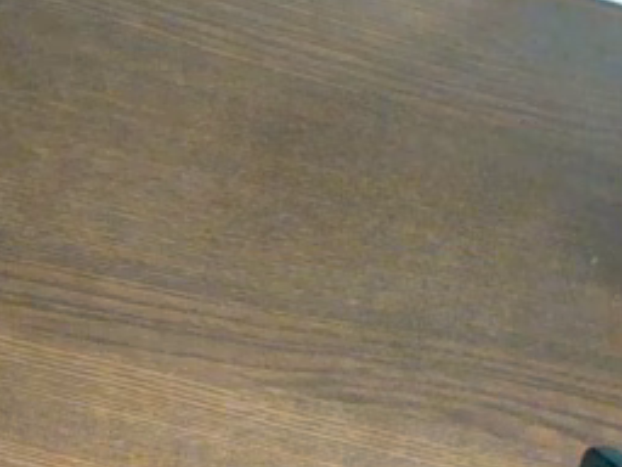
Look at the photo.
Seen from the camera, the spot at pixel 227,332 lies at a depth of 37.4 cm.
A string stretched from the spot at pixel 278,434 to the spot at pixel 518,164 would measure 20.6 cm.
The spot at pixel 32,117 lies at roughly 38.6 cm from the camera.
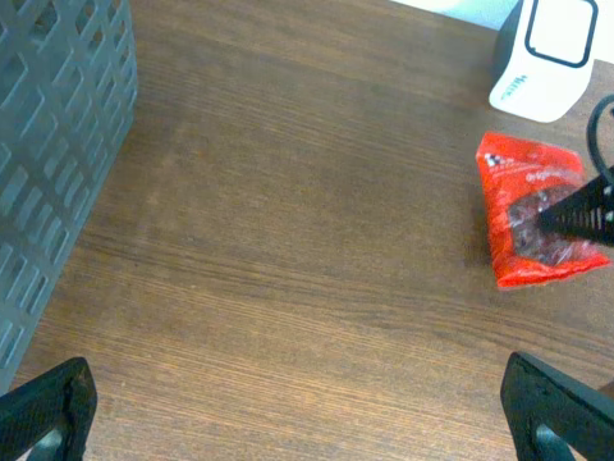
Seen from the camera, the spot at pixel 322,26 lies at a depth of 50.6 cm.
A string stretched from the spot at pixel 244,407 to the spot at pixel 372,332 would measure 12.5 cm.
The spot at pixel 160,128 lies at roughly 41.5 cm from the camera.
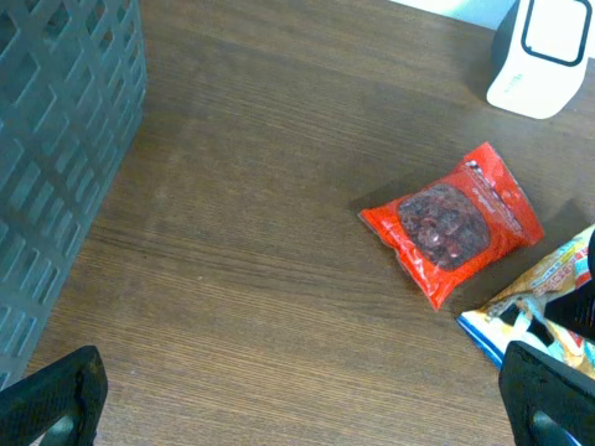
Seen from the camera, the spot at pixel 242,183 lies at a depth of 40.5 cm.
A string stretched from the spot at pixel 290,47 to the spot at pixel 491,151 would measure 26.1 cm.
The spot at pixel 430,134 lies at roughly 45.9 cm from the camera.
